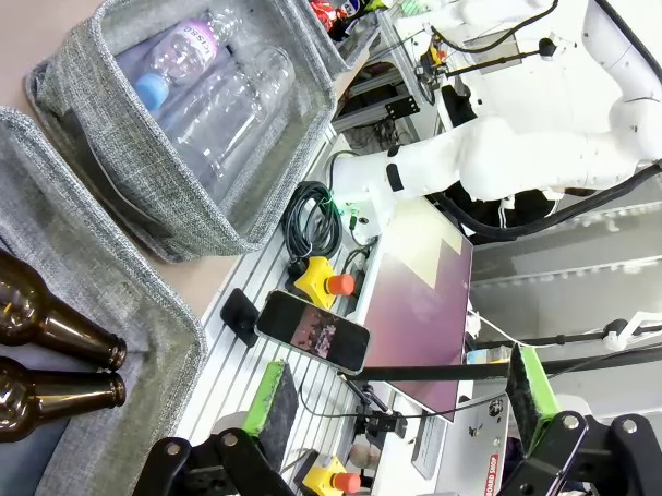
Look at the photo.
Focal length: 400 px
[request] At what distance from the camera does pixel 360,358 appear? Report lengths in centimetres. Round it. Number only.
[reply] 54
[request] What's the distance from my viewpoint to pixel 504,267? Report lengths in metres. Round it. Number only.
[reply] 3.05
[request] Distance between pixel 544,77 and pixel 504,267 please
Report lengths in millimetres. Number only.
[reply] 1563
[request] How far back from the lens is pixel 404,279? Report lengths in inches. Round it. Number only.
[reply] 36
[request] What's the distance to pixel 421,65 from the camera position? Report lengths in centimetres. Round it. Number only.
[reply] 180
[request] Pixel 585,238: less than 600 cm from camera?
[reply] Yes.
